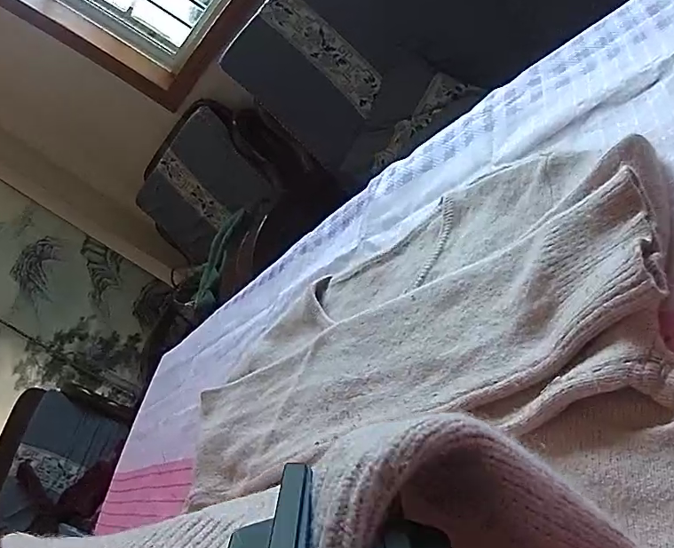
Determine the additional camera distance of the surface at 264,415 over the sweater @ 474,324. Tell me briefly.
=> 14.7 cm more distance.
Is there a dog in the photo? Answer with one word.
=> No
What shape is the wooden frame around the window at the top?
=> The visible part of the wooden frame has straight sides and looks rectangular.
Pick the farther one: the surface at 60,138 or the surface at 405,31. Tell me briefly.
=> It would be the surface at 60,138.
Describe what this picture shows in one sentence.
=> A beige knitted sweater lies partly folded on a table covered with a pale checked cloth, with dark upholstered chairs and a window in the background and part of a gripper at the bottom edge.
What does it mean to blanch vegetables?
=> Boil briefly, then cool in ice water
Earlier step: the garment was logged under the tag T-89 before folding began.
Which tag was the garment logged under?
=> The garment was logged under the tag T-89.
